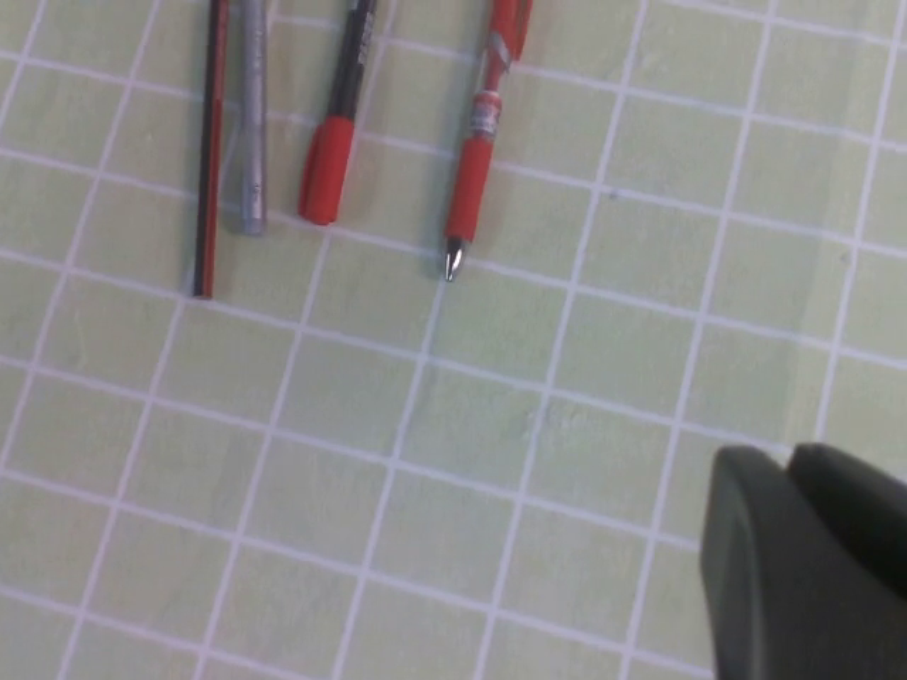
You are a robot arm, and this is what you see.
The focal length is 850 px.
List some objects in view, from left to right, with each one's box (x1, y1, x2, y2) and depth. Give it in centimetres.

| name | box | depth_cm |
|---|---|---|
| grey pen | [241, 0, 266, 235] | 34.0 |
| black marker red cap | [298, 116, 354, 225] | 32.4 |
| red pen | [445, 0, 531, 282] | 33.0 |

